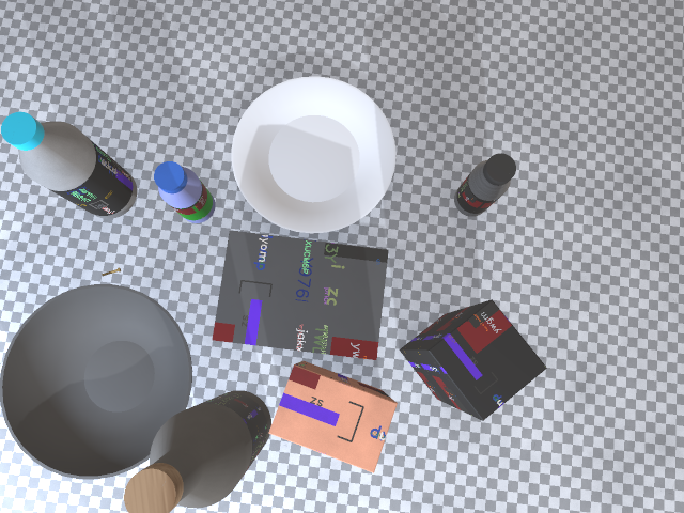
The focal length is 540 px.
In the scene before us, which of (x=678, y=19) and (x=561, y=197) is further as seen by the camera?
(x=678, y=19)

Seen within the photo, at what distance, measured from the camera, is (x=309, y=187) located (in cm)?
65.8

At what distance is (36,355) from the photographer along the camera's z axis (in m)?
0.590

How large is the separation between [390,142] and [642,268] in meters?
0.338

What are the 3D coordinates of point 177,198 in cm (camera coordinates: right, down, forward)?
(-16.9, -6.0, 56.2)

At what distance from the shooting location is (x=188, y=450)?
0.380 metres

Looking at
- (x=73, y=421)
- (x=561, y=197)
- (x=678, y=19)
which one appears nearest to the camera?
(x=73, y=421)

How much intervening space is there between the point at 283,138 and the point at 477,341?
0.360 metres

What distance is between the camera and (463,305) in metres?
0.642

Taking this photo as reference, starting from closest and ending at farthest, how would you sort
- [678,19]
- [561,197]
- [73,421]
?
1. [73,421]
2. [561,197]
3. [678,19]

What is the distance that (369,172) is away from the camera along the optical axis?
0.657m

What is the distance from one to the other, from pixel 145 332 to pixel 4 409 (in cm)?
15.3

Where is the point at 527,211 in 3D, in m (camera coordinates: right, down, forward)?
(0.226, -0.055, 0.663)

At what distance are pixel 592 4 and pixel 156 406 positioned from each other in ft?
2.417

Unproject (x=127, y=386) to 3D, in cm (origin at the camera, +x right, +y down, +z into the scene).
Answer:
(-24.2, 14.7, 61.6)

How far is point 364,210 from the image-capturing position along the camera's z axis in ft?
2.092

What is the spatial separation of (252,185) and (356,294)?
178mm

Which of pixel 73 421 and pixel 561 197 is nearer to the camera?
pixel 73 421

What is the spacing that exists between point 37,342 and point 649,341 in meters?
0.691

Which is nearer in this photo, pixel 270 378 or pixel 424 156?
pixel 270 378

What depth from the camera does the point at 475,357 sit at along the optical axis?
440mm

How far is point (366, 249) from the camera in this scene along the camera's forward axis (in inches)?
24.85

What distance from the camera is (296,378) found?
0.469 metres
